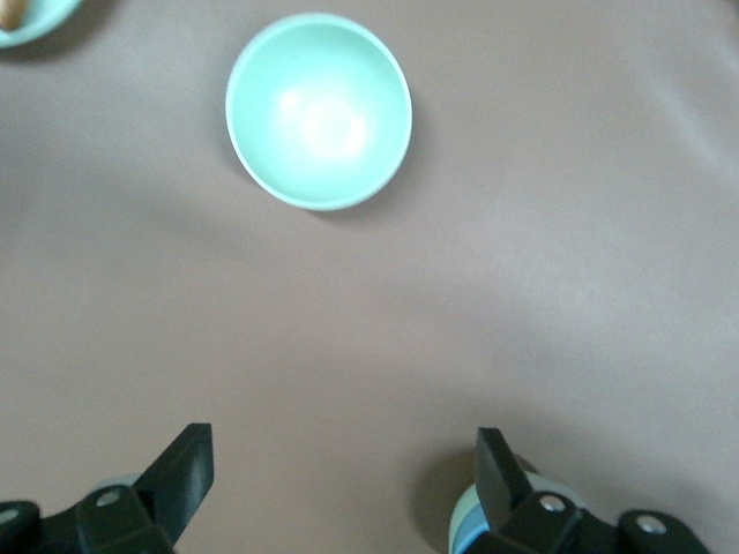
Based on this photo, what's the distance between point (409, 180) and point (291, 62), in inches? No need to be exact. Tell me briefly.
The direct distance between point (409, 180) and point (291, 62) works out to 5 inches.

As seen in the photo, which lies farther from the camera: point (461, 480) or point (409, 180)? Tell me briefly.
Comparing point (409, 180) and point (461, 480), the more distant object is point (461, 480).

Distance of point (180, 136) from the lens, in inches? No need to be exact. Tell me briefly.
The distance between the lens and point (180, 136) is 15 inches.

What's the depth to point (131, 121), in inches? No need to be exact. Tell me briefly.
Point (131, 121) sits 15 inches from the camera.

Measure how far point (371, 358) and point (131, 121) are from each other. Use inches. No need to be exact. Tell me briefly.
The actual distance between point (371, 358) and point (131, 121) is close to 12 inches.

